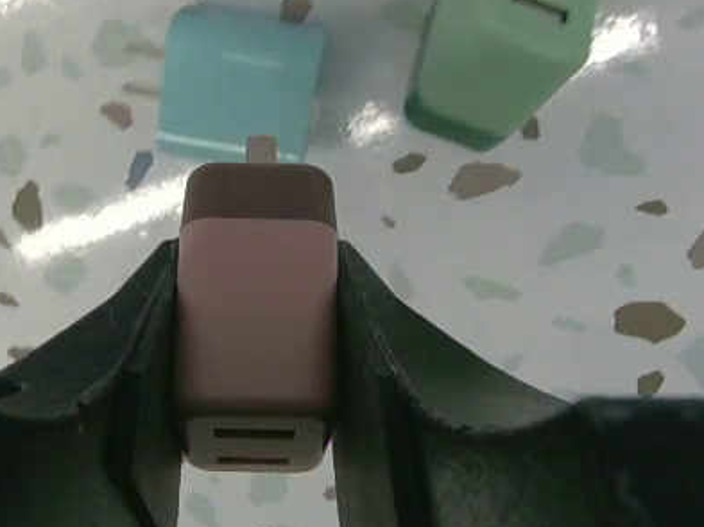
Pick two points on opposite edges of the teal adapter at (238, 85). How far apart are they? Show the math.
True size ≈ 4.2 cm
Endpoints: (164, 74), (316, 98)
Size in the image = √((316 − 164)² + (98 − 74)²) = 154 px
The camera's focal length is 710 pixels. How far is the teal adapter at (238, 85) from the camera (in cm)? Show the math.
Distance from the camera = focal length × true size / size in the image = 710 × 4.2 / 154 = 19.4 cm
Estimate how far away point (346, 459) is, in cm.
11.9
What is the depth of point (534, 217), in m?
0.218
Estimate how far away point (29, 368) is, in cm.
8.4
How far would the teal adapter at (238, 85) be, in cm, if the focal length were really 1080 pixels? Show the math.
Distance from the camera = focal length × true size / size in the image = 1080 × 4.2 / 154 = 29.5 cm
